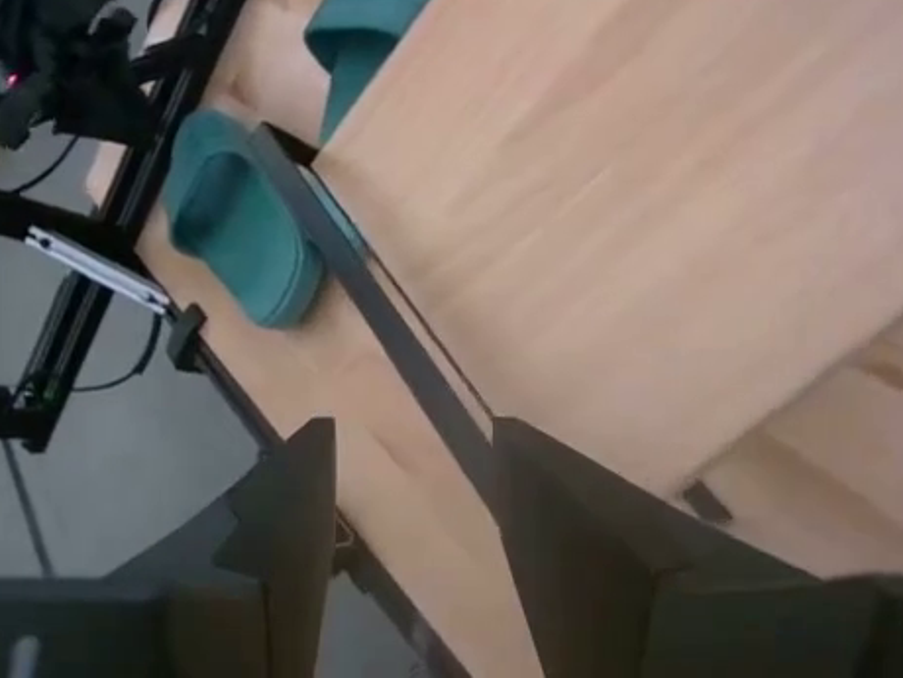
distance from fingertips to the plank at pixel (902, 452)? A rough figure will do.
Around 10 in
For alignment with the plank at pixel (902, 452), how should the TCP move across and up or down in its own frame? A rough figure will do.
8 in right, then 3 in down
